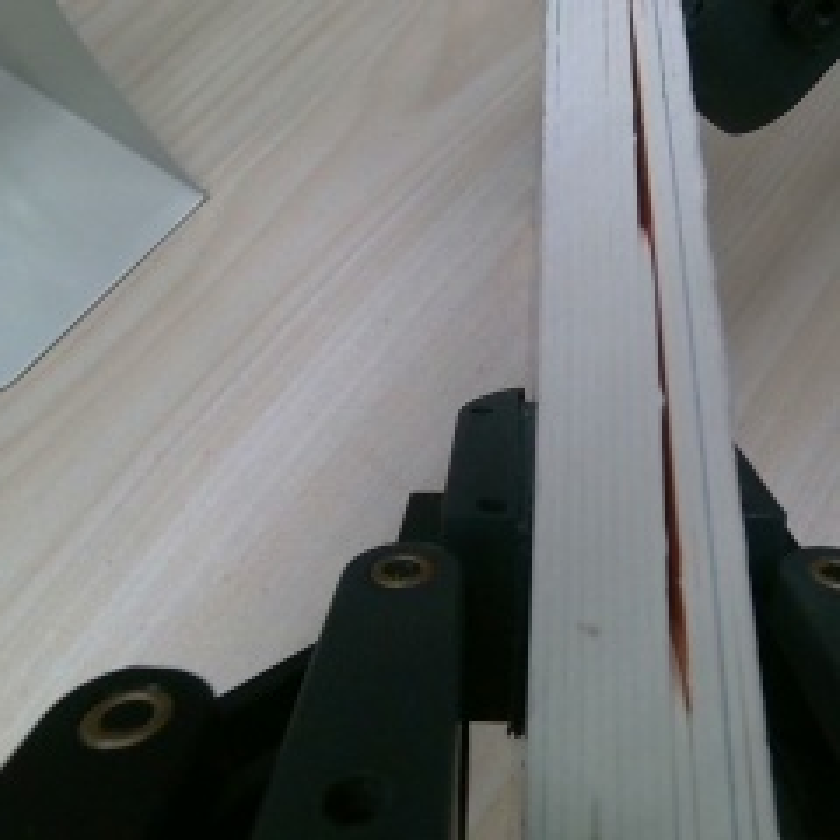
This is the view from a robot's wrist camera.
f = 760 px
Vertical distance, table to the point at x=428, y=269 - 0 cm
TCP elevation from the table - 8 cm
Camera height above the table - 18 cm
